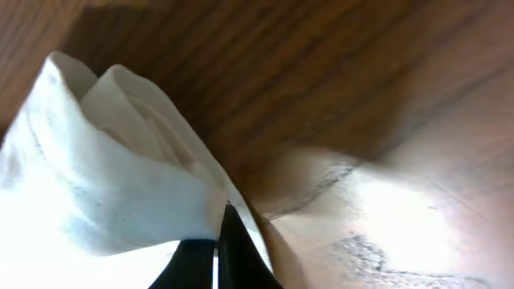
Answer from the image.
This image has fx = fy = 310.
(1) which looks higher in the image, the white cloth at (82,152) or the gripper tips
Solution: The white cloth at (82,152)
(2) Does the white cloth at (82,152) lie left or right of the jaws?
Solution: Left
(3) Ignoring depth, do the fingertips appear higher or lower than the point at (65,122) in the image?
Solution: Lower
